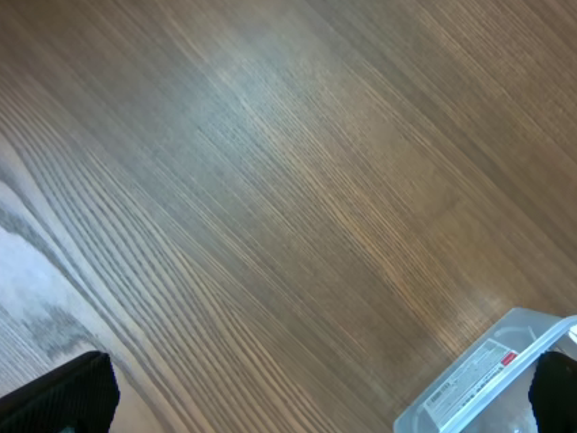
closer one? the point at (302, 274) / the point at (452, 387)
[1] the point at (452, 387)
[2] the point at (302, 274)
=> [1] the point at (452, 387)
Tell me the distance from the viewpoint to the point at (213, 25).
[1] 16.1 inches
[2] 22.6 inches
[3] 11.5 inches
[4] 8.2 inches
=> [1] 16.1 inches
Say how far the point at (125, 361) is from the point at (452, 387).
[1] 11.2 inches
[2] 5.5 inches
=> [1] 11.2 inches
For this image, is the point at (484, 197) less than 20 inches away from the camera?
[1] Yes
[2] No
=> [1] Yes
